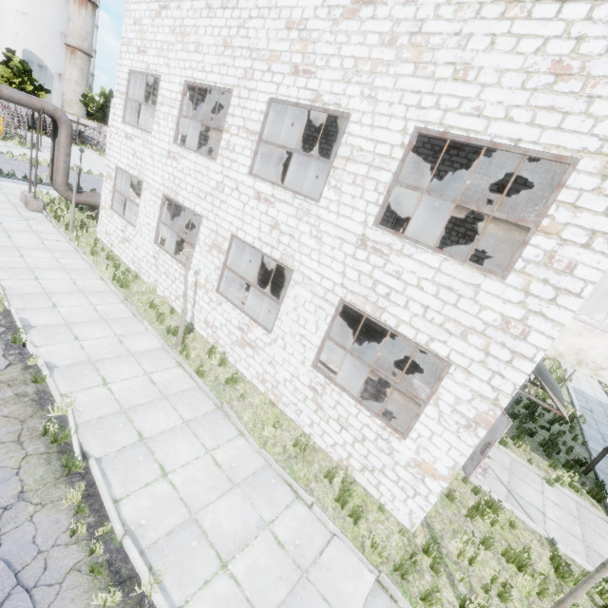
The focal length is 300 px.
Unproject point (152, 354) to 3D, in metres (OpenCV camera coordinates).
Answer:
(-4.58, 1.54, 9.19)

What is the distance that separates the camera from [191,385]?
8609 millimetres

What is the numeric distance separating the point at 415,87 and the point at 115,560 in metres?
9.91

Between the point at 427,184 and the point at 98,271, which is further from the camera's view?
the point at 427,184

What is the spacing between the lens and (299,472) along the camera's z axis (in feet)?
23.7

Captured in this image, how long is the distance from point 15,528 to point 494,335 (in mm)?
8424

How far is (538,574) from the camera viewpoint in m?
7.06

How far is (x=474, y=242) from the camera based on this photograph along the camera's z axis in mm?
13852

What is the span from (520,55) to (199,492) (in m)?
9.83

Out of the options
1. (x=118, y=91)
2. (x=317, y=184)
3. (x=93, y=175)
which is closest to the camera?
(x=118, y=91)

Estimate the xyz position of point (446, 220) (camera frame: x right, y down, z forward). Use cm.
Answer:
(677, -396, 1449)

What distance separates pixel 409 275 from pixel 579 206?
2.86 m

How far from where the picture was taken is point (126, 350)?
8.98 metres

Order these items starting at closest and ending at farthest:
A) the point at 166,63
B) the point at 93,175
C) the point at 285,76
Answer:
the point at 285,76
the point at 166,63
the point at 93,175

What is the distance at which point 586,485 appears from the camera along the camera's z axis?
1114cm

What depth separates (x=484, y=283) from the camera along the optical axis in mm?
5699

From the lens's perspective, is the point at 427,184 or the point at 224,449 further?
the point at 427,184

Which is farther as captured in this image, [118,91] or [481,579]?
[118,91]

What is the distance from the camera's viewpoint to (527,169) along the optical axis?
1253 cm

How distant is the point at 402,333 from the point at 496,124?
4247 mm

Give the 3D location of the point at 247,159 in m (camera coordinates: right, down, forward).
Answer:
(-1.70, -4.36, 9.15)

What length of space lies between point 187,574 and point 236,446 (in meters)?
2.65

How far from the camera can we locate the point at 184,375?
29.1 ft
